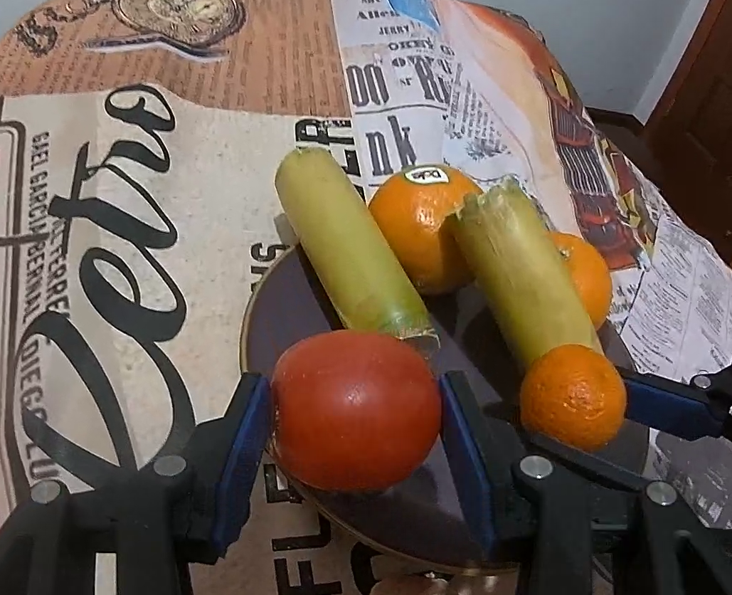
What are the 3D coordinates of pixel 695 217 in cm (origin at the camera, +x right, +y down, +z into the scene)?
(146.7, -32.7, 151.6)

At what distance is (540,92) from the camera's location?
0.34 meters

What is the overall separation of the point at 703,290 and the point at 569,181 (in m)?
0.14

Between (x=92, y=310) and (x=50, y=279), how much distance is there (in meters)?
0.03

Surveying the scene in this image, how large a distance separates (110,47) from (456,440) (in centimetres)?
34.9

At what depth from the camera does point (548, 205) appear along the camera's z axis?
28.7cm

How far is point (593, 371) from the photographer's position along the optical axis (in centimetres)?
12.1

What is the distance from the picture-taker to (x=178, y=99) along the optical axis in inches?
10.12

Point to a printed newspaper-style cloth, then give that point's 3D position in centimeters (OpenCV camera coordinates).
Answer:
(71, 211), at (-15.5, -4.3, 18.9)

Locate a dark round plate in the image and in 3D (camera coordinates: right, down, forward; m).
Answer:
(277,303), at (-0.037, 0.003, 0.182)

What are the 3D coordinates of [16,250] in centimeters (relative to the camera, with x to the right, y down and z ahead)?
(-18.9, -2.2, 18.0)

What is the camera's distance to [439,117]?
0.31 m

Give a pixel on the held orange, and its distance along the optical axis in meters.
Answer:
(572, 398), 0.119 meters

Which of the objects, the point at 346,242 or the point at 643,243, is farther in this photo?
the point at 643,243

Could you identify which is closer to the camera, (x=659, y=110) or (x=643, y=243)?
(x=643, y=243)

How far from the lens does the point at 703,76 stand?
131.8 centimetres

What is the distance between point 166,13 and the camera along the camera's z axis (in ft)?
0.98

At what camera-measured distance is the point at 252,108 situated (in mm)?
284

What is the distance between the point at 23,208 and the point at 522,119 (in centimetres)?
36.6

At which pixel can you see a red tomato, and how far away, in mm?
(356,409), 98 mm

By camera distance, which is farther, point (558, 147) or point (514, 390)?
point (558, 147)
